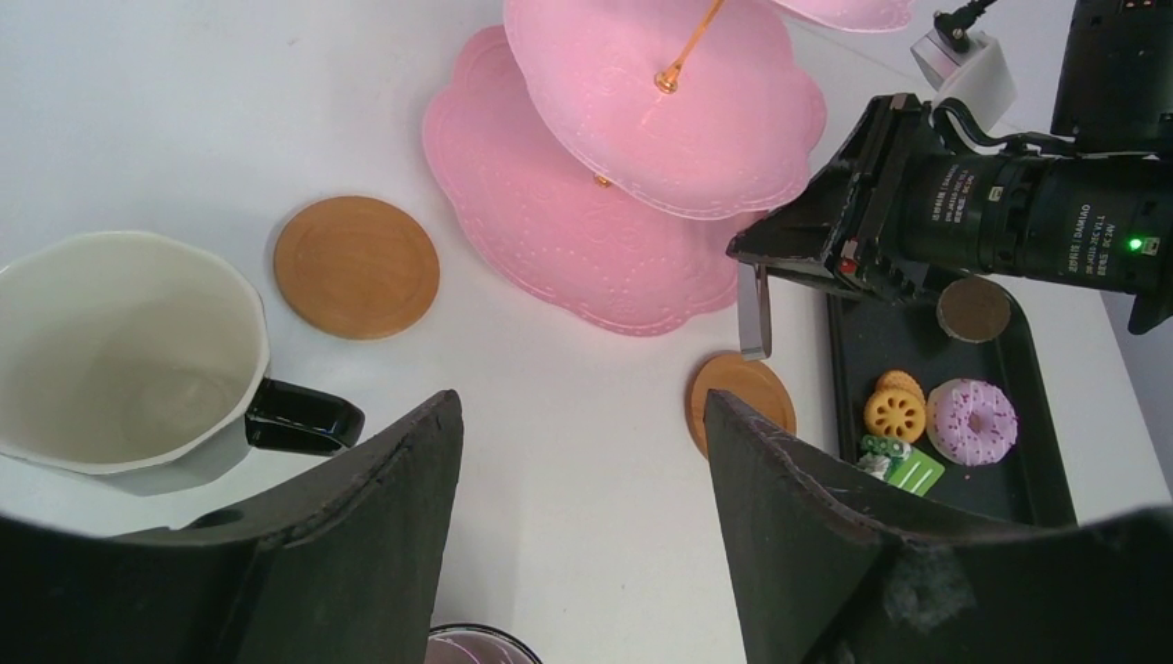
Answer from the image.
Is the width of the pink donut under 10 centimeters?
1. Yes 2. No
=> 1. Yes
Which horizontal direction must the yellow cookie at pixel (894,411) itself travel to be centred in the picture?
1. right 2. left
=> 2. left
